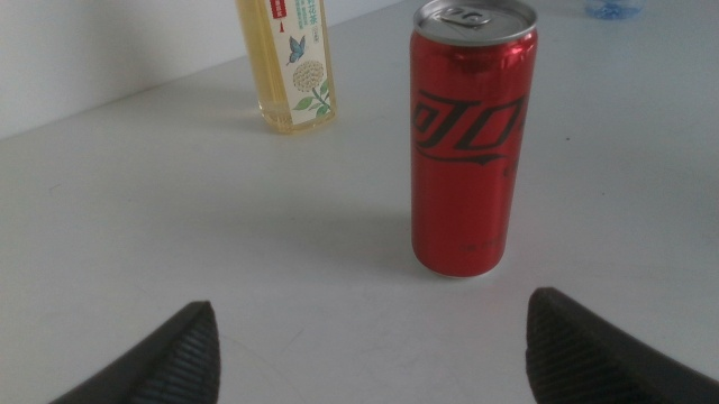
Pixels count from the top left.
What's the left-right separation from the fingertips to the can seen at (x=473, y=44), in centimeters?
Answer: Right: 4.1 cm.
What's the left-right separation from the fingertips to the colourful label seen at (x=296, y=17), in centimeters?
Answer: Left: 5.3 cm.
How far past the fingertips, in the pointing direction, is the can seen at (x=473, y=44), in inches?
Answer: 4.3 in.
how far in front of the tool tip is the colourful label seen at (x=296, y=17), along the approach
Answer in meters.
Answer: 0.314 m.
